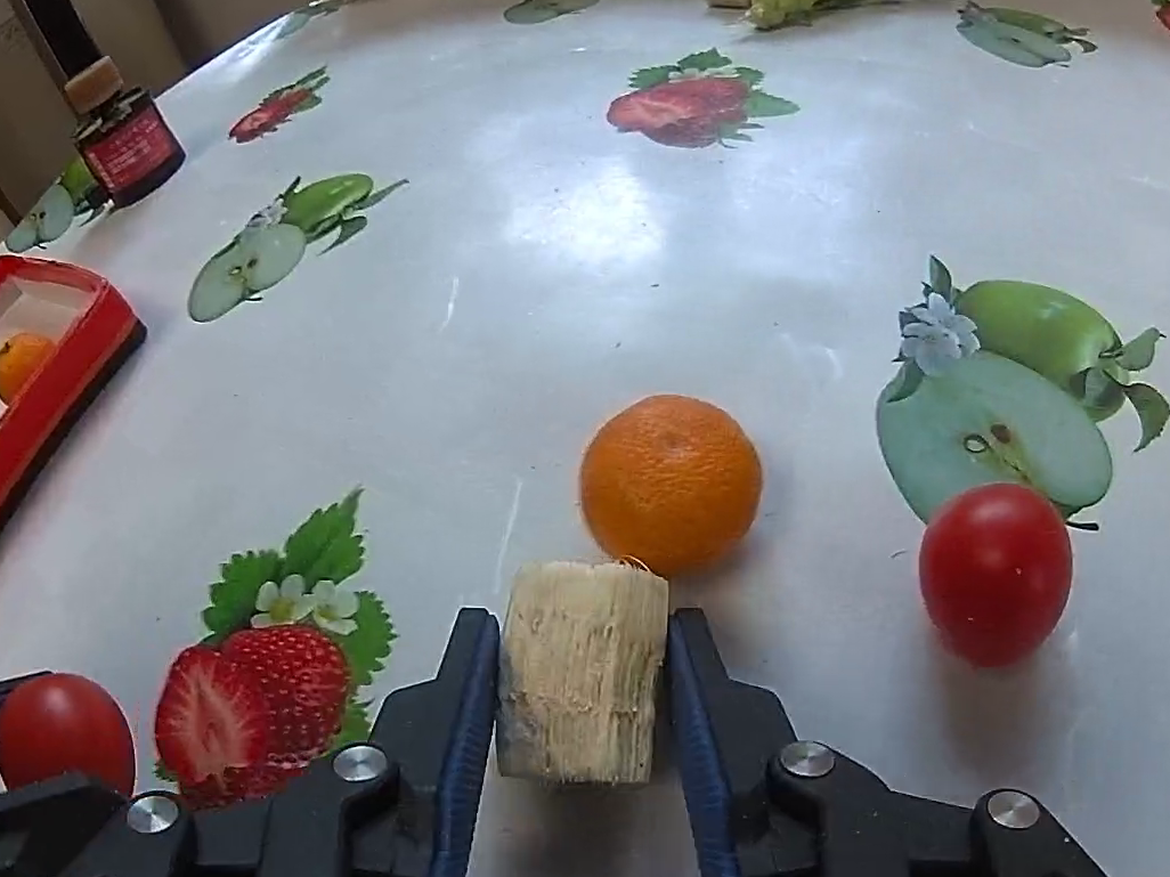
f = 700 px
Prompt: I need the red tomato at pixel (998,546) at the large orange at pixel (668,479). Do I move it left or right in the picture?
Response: Left.

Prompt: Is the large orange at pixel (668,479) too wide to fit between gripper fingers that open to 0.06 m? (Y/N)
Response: N.

